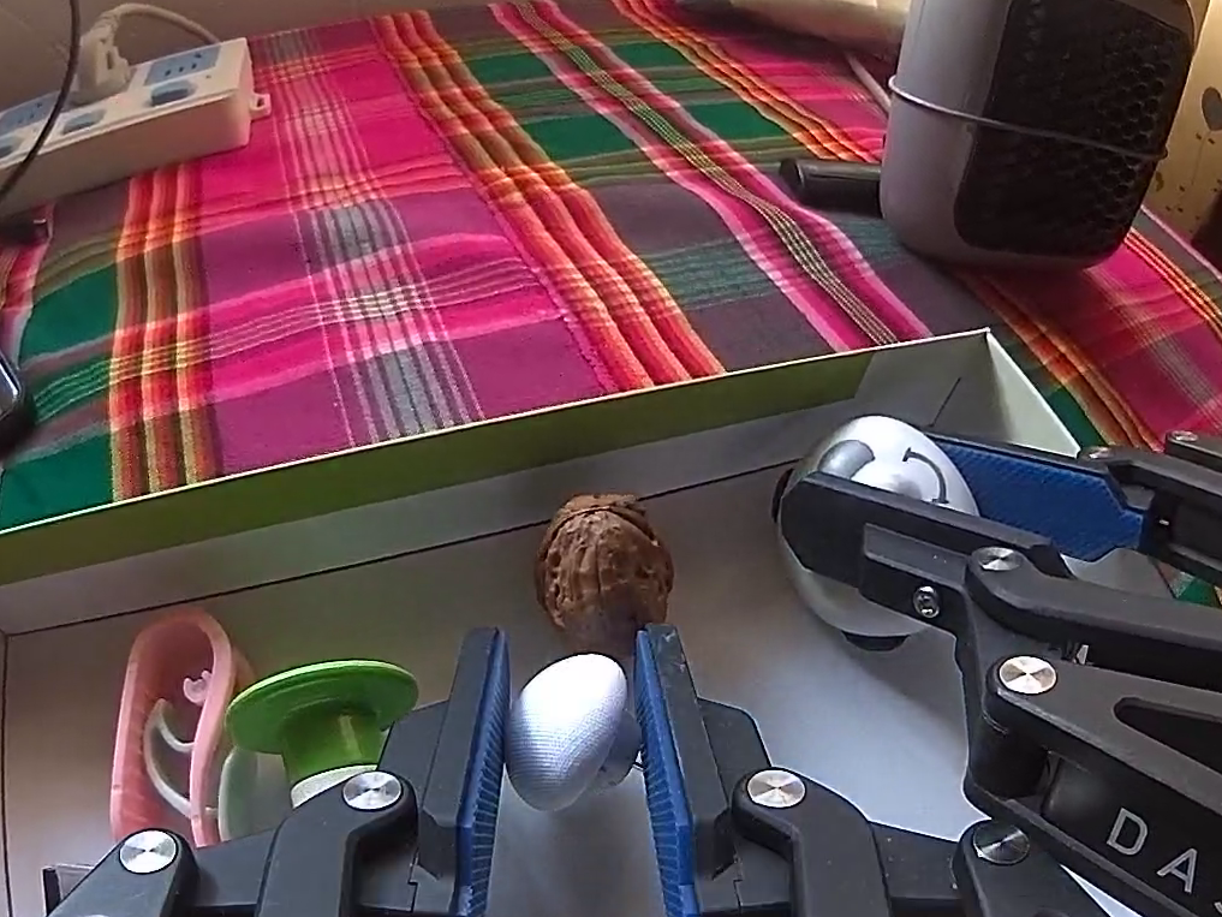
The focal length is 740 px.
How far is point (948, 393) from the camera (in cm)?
17.1
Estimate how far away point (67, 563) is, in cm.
11.8
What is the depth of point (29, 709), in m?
0.120
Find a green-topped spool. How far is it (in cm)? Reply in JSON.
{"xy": [326, 719], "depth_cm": 10.6}
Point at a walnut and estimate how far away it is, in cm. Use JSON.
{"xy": [606, 572], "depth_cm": 12.3}
